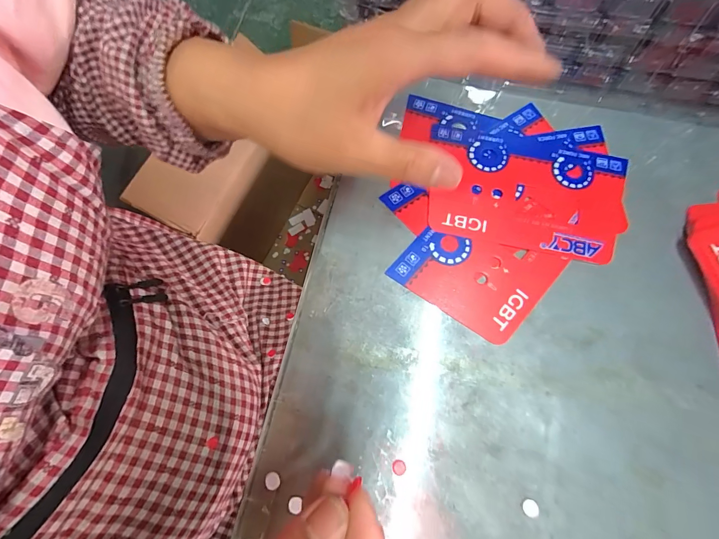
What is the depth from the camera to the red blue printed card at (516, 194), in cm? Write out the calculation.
Opposite edges: (430, 190), (625, 230)
Physical size across the view ~ 14.1 cm
Apparent size = sqrt((625 - 430)**2 + (230 - 190)**2) = 199 px
Focal length ~ 360 px
Depth = focal length * physical size / apparent size = 360 * 14.1 / 199 = 25.5 cm
